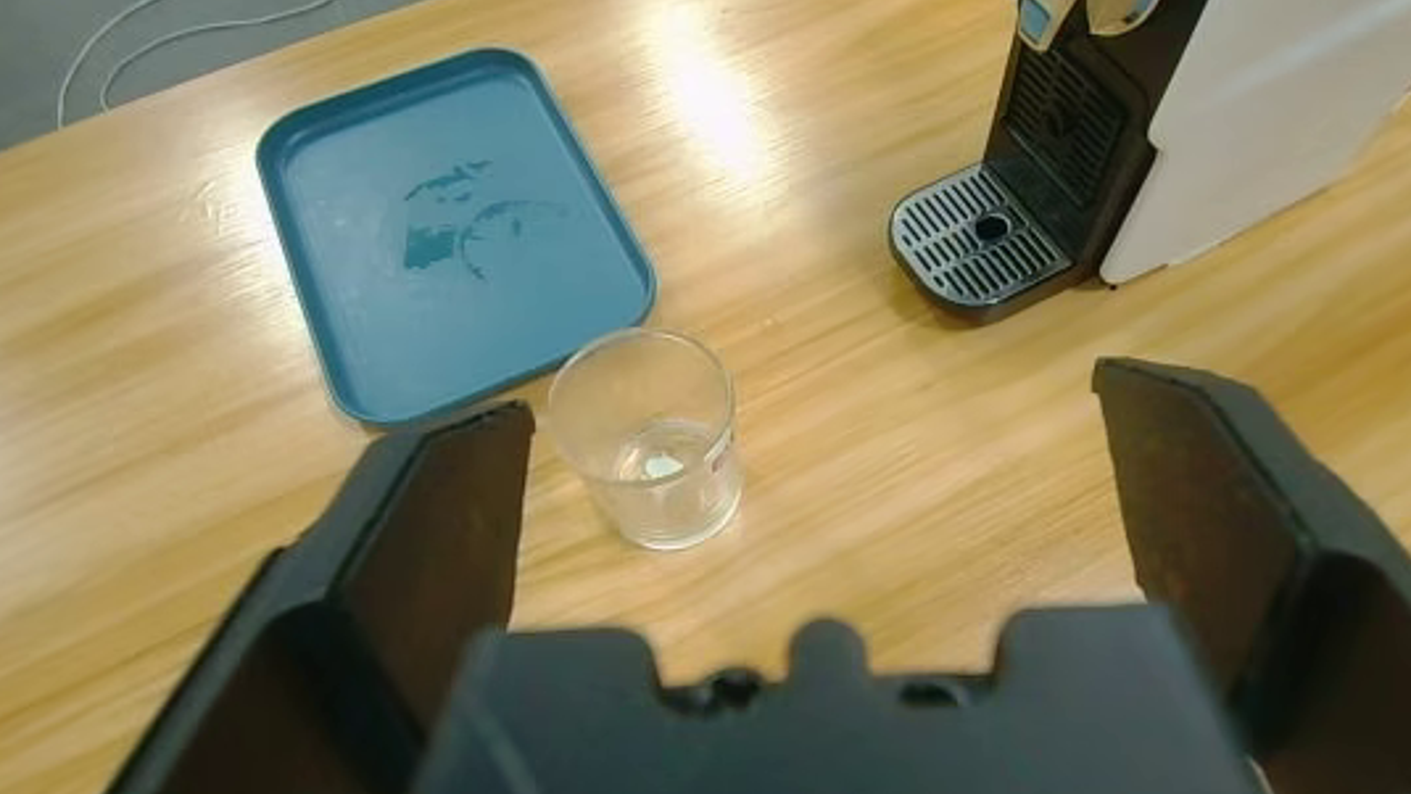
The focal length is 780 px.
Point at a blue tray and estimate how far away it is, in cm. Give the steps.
Pixel: (457, 241)
Endpoints: (296, 287), (599, 177)
Span in the image = √((599 - 296)² + (287 - 177)²) = 322 px
True span ≈ 17.3 cm
Distance = focal length · true span / span in the image = 780 · 17.3 / 322 = 41.9 cm
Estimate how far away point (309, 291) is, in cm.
41.7
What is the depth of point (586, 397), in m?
0.363
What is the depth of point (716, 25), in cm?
51.9
